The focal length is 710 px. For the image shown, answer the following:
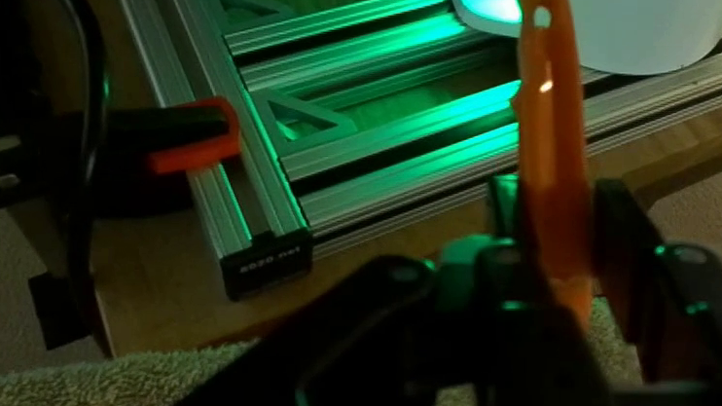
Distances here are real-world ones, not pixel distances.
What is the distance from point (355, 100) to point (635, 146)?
15.4cm

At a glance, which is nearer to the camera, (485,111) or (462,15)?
(485,111)

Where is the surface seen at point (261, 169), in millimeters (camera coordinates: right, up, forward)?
(-42, 15, 309)

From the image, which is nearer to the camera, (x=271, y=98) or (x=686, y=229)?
(x=271, y=98)

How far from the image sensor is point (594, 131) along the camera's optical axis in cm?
34.5

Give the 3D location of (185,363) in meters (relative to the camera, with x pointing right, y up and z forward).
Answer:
(-0.060, -0.055, 0.259)

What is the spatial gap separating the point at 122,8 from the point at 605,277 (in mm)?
288

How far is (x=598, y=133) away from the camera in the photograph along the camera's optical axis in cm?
35.2

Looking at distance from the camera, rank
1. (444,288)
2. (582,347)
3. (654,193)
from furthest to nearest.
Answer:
(654,193) → (444,288) → (582,347)

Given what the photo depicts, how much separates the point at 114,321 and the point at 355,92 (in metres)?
0.16

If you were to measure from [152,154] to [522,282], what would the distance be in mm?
217

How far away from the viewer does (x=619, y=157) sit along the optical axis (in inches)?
14.64

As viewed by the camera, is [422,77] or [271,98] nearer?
[271,98]

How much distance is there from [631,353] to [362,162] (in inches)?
5.38

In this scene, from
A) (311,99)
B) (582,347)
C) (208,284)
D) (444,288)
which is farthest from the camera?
(311,99)

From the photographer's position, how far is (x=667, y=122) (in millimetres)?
377

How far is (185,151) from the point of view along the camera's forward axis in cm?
30.2

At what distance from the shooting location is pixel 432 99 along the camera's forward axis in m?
0.38

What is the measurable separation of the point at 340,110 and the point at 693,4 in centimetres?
18.4

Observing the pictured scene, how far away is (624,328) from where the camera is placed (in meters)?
0.14

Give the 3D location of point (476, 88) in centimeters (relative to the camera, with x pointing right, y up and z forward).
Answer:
(6.4, 6.3, 38.5)

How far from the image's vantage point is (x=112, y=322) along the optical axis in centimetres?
31.3

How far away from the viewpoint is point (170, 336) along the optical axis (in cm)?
31.1
